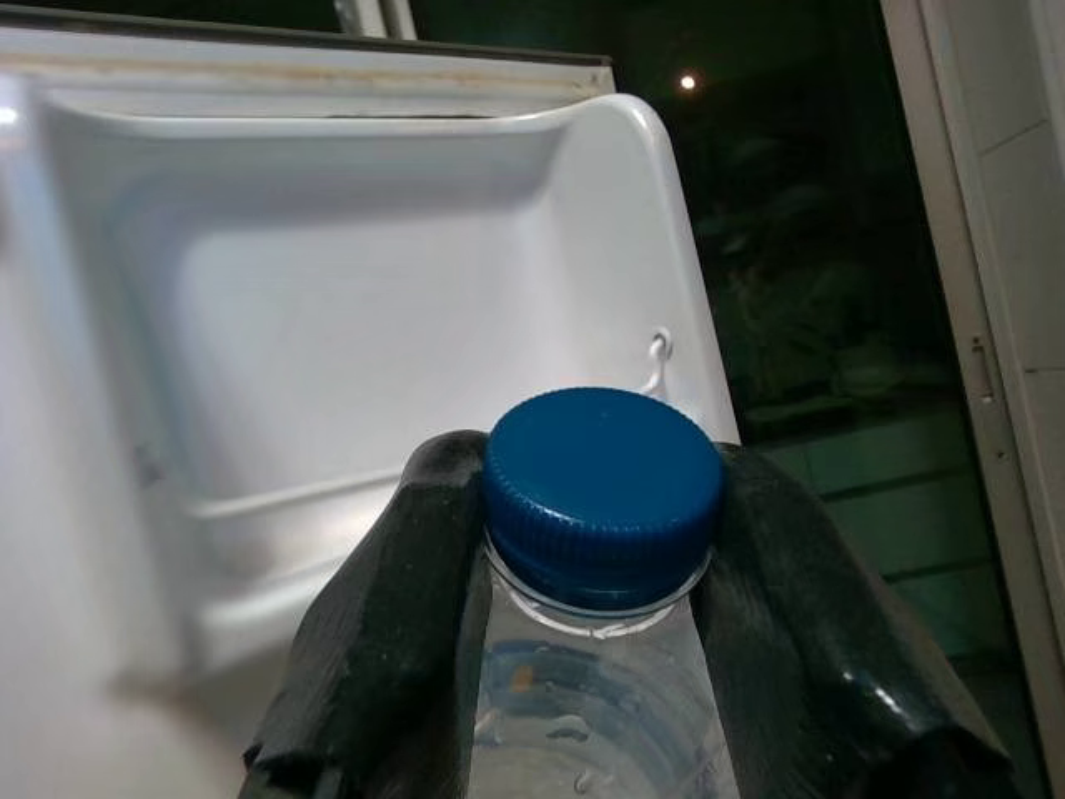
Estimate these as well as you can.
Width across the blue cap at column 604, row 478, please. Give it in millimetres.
About 26 mm, judging by the image.

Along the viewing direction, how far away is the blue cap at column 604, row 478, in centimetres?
Roughly 7.5 cm from the viewpoint.

